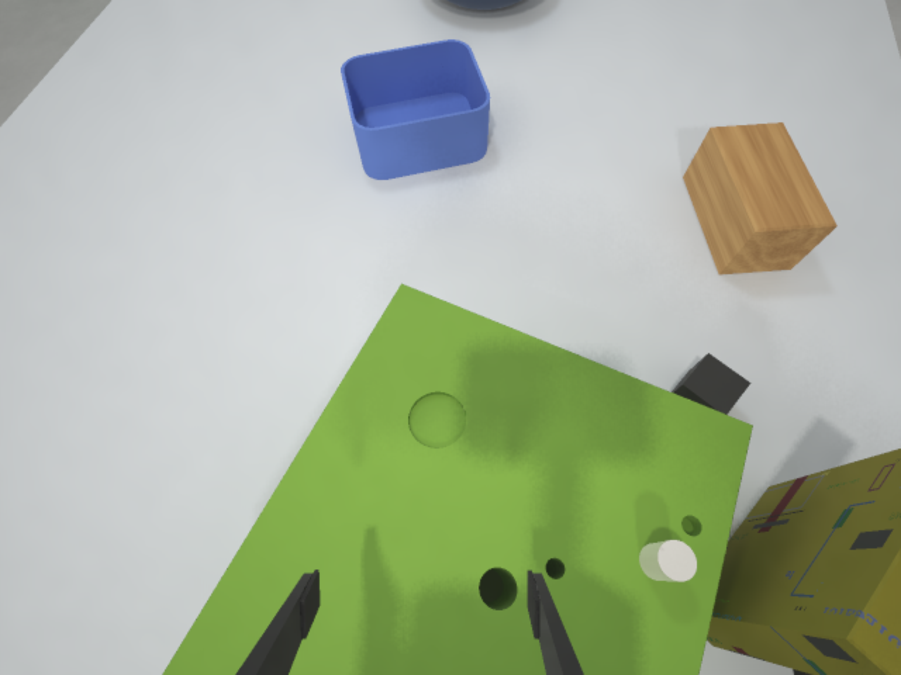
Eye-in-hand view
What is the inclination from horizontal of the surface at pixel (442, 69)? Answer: About 90 deg
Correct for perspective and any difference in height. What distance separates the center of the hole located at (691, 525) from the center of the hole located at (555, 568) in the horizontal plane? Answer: About 5.9 cm
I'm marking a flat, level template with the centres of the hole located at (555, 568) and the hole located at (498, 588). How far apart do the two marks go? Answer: About 2.4 cm
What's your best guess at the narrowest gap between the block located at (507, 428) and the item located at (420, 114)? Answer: About 14.4 cm
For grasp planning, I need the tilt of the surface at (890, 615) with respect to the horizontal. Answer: About 0 deg
